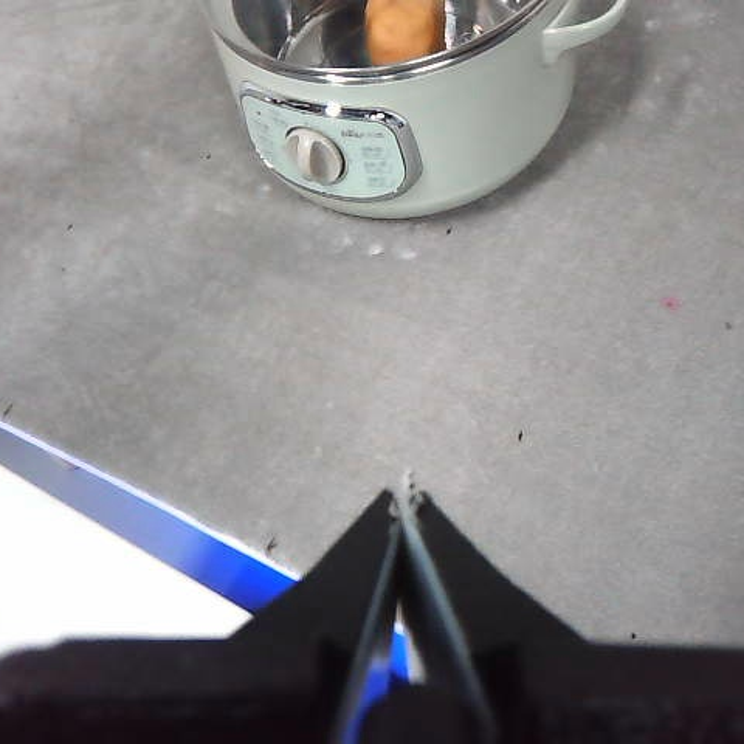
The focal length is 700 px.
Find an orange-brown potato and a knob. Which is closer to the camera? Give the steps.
Orange-brown potato: pixel (405, 30), depth ≈ 47.4 cm
Knob: pixel (315, 155), depth ≈ 42.9 cm
Compare the depths: 42.9 < 47.4
Answer: knob
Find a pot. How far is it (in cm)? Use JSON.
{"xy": [416, 138], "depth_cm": 42.1}
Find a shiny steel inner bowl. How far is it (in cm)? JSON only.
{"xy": [292, 37], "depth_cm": 53.2}
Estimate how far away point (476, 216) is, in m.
0.503
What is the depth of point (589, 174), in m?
0.505
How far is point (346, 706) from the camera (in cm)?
7.5
